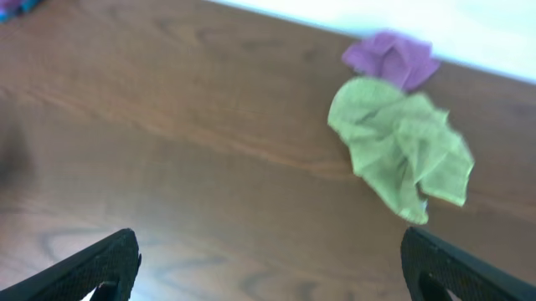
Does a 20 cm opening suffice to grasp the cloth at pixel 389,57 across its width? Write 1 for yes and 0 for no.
1
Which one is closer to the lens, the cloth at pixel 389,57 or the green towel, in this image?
the green towel
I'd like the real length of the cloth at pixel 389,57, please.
17.2 cm
